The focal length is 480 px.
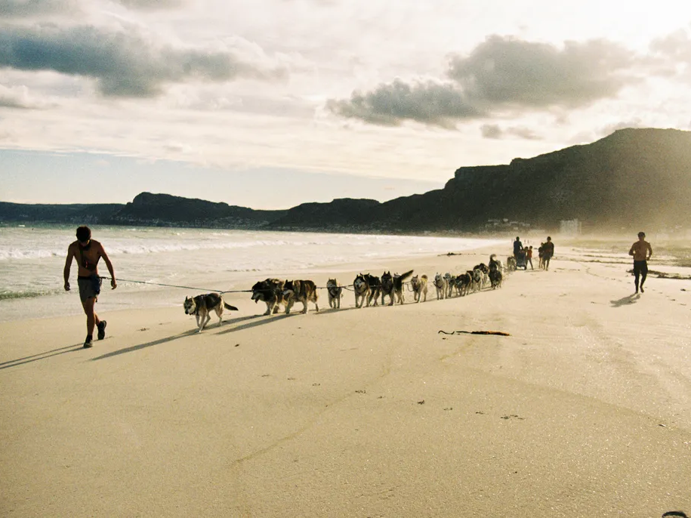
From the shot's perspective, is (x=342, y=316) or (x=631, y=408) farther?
(x=342, y=316)

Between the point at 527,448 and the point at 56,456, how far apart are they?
11.4 ft

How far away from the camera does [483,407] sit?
420 cm

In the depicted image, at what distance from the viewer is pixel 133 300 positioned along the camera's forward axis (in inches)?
515

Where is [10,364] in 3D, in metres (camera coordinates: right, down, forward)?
(-4.50, 1.42, 6.47)

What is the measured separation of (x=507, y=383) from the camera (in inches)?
189

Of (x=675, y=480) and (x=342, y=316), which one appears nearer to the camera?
(x=675, y=480)

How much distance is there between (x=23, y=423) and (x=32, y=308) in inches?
334

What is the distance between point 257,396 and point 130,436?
1.20 meters

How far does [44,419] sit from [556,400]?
183 inches

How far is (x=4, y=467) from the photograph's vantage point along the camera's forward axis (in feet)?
11.5

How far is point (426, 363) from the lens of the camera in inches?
221

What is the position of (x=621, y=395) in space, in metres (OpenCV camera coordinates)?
(2.53, 1.25, 4.40)

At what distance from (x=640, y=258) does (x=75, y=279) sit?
62.3ft

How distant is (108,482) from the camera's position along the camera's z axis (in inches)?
126

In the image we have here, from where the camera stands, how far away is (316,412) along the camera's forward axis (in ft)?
13.9

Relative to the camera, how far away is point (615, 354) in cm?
575

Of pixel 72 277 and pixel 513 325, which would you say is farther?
pixel 72 277

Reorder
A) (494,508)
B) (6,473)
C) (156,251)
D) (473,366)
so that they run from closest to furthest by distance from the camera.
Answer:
(494,508)
(6,473)
(473,366)
(156,251)

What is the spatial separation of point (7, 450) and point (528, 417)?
415 centimetres

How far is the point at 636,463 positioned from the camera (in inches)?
125

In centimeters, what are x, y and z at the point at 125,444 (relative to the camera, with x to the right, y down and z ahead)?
(-172, 145, 377)

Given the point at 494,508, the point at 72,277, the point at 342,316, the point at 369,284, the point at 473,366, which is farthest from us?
the point at 72,277
